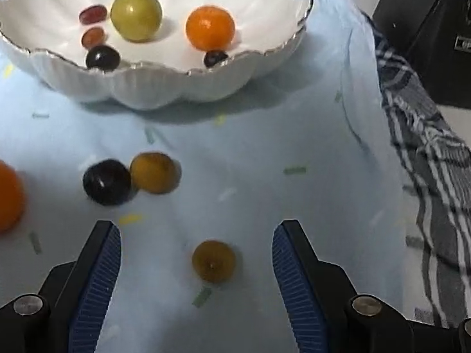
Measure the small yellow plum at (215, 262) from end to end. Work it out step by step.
Physical span ≈ 2.3 cm
Endpoints: (191, 262), (237, 262)
Apparent span = 237 - 191 = 46 px
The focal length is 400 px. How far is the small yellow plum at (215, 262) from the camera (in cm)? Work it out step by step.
Depth = focal length × physical span / apparent span = 400 × 2.3 / 46 = 20.0 cm
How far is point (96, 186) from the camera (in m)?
0.220
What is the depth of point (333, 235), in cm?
20.9
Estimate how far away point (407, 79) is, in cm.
33.9
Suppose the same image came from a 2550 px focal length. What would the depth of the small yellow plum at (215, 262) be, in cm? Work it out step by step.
Depth = focal length × physical span / apparent span = 2550 × 2.3 / 46 = 127.5 cm
